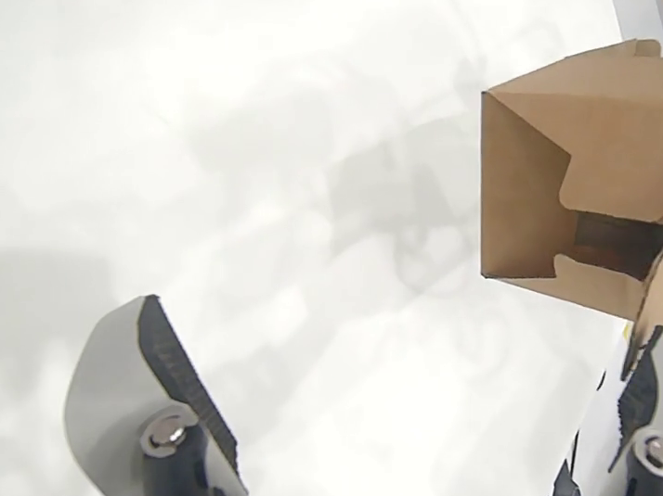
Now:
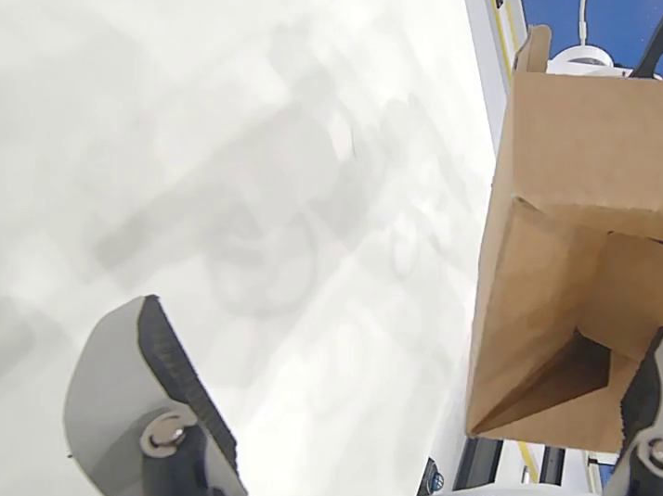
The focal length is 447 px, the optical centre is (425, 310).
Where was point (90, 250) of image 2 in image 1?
[324, 244]
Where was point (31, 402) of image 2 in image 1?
[286, 335]
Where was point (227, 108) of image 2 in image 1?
[412, 147]
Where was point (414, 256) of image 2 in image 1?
hidden
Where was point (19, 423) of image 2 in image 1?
[279, 347]
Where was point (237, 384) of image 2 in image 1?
[406, 350]
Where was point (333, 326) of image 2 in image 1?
[483, 319]
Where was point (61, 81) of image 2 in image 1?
[315, 136]
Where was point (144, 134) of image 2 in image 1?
[359, 168]
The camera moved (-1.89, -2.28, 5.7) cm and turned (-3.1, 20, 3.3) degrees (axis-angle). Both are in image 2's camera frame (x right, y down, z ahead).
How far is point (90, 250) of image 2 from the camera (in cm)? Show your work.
In image 1: (324, 244)
Lens distortion: too large to triangulate
Depth by eye ≈ 16.4 cm
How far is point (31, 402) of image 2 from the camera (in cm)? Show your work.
In image 1: (286, 335)
Lens distortion: too large to triangulate
Depth by eye ≈ 14.5 cm
